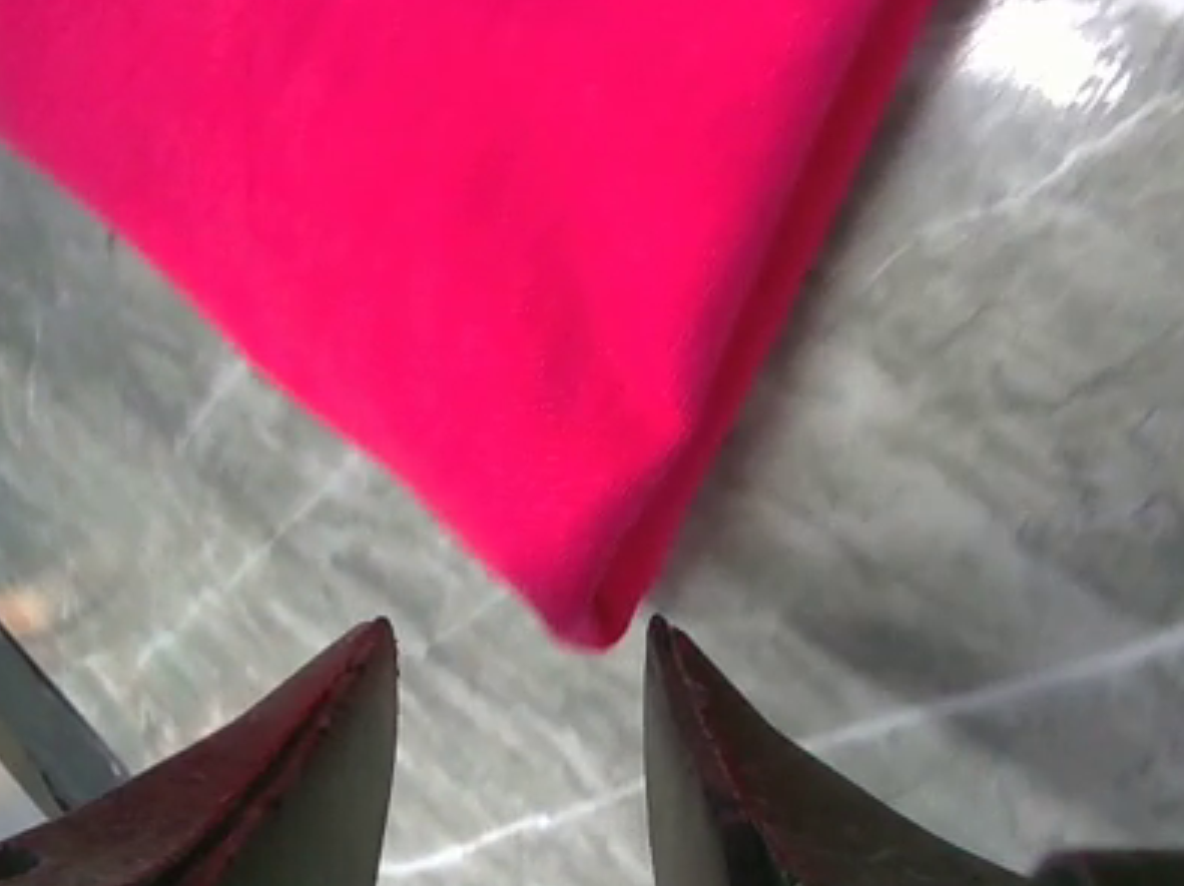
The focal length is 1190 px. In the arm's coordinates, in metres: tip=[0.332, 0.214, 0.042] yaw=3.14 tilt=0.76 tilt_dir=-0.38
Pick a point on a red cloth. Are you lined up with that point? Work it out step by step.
Red cloth: at (485, 91)
Where the gripper would land if it went straight down: (581, 603)
Offset right in the image ≈ -0.015 m
Offset up in the image ≈ 0.064 m
Image right, in the arm's axes = (cos(yaw), sin(yaw)) = (cos(3.14), sin(3.14)) = (-1.000, 0.002)
Image up, in the arm's axes = (-sin(yaw), cos(yaw)) = (-0.002, -1.000)
Move = offset right × image right + offset up × image up = -0.015 × (-1.000, 0.002) + 0.064 × (-0.002, -1.000) = (0.015, -0.064) m
Goal = tip + move = (0.332, 0.214) + (0.015, -0.064) = (0.347, 0.150) m
Distance to move = √(0.015² + (-0.064)²) = 0.066 m
Lined up (within 0.02 m)? 0.066 ≥ 0.02, so no
